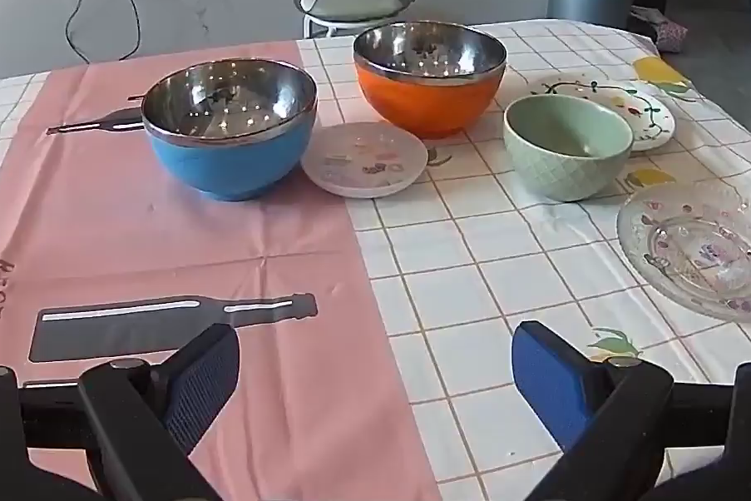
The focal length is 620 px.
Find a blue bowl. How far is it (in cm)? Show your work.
Pixel: (231, 160)
Edge pixels: (144, 129), (312, 129)
Size in the image = 312 - 144 = 168 px
Physical size: about 11.0 cm
Distance from the camera = focal length * physical size / size in the image = 620 * 11.0 / 168 = 40.6 cm
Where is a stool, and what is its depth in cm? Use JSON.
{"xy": [360, 2], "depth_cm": 140.0}
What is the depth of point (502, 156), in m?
0.483
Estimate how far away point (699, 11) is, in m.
2.072
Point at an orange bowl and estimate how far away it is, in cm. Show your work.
Pixel: (428, 110)
Edge pixels: (358, 79), (502, 79)
Size in the image = 502 - 358 = 144 px
Physical size: about 11.1 cm
Distance from the camera = focal length * physical size / size in the image = 620 * 11.1 / 144 = 47.8 cm
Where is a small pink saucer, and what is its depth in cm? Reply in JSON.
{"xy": [364, 160], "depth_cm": 47.2}
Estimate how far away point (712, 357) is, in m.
0.308
